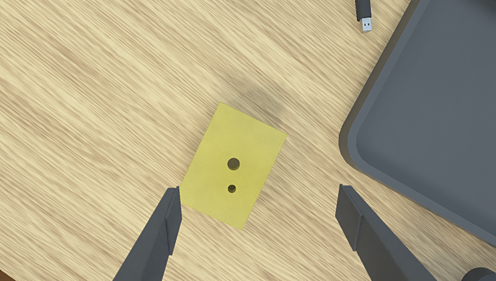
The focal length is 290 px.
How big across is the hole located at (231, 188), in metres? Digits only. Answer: 0.007
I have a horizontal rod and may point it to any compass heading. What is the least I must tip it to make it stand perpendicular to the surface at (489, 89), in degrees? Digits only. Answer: 90
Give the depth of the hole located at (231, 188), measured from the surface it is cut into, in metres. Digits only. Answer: 0.011
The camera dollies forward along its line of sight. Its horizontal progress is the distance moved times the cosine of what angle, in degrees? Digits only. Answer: 85
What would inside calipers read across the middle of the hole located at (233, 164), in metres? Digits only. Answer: 0.010
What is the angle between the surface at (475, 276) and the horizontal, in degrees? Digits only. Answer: 90
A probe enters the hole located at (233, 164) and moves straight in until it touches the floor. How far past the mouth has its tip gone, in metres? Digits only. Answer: 0.012
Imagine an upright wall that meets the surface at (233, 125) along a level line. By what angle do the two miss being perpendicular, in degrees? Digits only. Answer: 0
